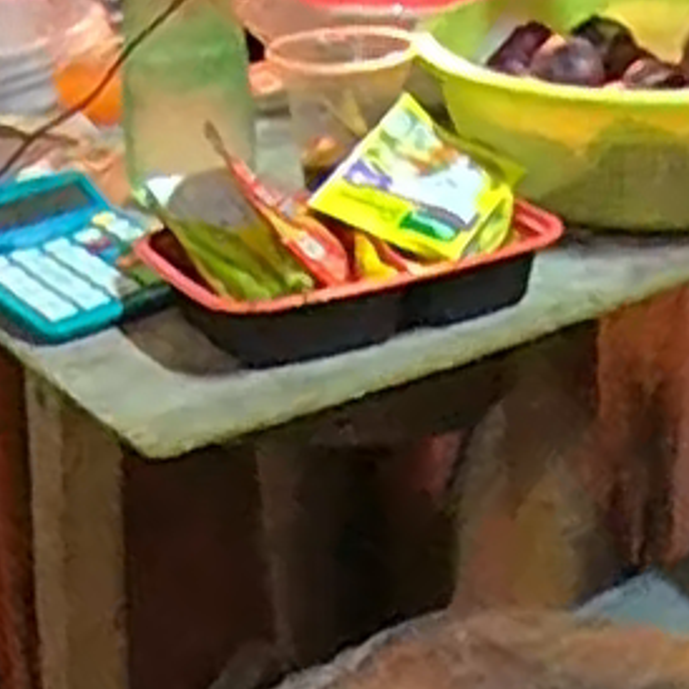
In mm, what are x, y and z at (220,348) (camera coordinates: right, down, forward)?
(-66, 2, 772)

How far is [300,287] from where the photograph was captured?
2.423 feet

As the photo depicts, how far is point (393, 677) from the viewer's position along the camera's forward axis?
1.971ft

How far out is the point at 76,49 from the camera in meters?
1.237

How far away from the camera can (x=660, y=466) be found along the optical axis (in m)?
1.750

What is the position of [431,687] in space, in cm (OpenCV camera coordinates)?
(3.5, 14.0, 59.9)

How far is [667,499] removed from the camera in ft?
5.797

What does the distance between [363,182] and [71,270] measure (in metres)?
0.178

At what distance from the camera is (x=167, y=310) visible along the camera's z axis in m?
0.795

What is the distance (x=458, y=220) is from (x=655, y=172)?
12.3 centimetres

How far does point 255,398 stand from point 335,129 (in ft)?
0.810

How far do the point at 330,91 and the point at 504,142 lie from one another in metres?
0.112

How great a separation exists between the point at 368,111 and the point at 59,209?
201 mm

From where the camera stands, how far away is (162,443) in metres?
0.687

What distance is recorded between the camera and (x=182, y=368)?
30.55 inches

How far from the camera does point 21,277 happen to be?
840mm

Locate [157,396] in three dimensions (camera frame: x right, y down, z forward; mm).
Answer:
(-93, 26, 726)
